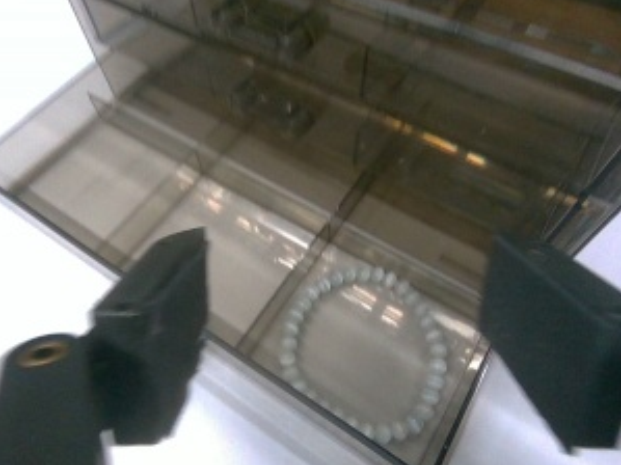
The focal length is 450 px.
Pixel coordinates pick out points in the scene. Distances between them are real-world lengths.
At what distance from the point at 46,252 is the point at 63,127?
0.08 m

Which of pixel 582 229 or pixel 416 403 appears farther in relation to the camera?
pixel 416 403

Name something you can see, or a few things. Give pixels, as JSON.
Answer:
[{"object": "bead bracelet", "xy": [364, 351]}]

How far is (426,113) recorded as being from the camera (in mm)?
139

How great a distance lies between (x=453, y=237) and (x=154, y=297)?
6.20 inches

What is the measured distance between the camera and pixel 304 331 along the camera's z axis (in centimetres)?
18.0

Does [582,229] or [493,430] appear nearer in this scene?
[582,229]

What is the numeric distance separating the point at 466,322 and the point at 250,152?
12.5cm

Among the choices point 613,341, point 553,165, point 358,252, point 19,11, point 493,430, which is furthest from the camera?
point 19,11

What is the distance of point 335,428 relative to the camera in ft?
0.46

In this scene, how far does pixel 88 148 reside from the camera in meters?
0.23

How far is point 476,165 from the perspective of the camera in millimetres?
143

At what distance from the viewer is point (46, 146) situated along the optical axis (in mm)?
235

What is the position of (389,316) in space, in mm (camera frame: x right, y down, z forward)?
(32, 34, 183)

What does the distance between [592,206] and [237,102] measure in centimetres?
12.9

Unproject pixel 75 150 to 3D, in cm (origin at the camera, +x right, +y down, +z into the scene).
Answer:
(-12.3, -4.3, 23.3)

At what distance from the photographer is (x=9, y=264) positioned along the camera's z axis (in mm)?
197

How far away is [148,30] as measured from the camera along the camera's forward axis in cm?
18.9
